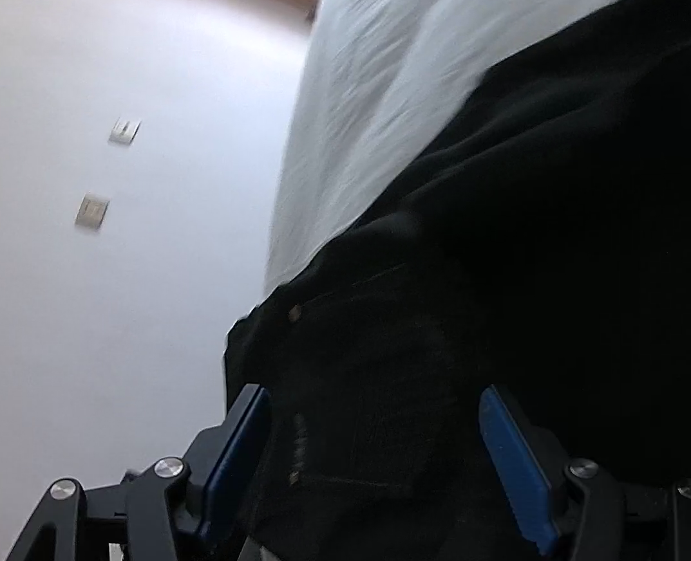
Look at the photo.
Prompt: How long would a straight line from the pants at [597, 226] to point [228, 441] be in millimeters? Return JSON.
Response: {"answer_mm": 127}

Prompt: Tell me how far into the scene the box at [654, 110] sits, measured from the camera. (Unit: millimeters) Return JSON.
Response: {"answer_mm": null}

